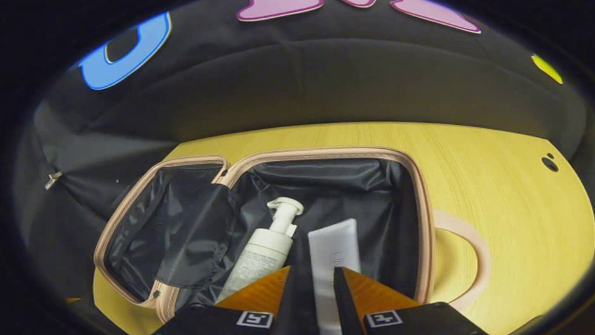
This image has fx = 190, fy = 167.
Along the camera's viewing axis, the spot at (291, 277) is 4.3 in out.
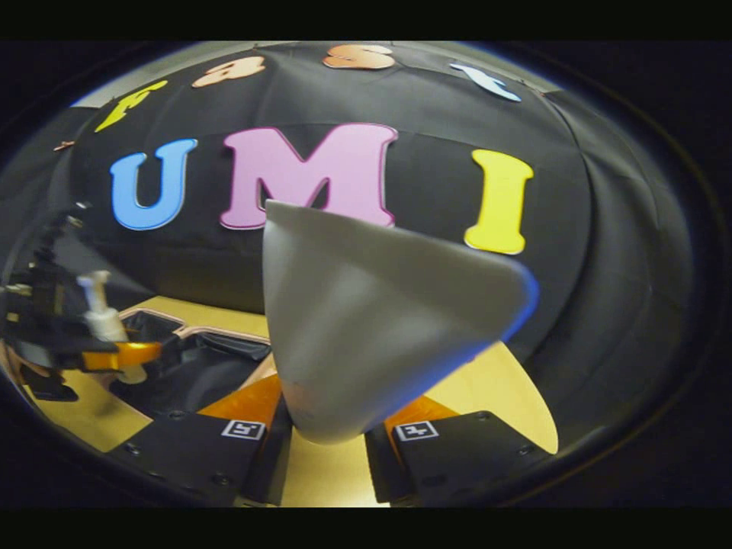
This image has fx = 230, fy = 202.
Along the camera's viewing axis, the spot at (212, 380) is 11.6 in out.
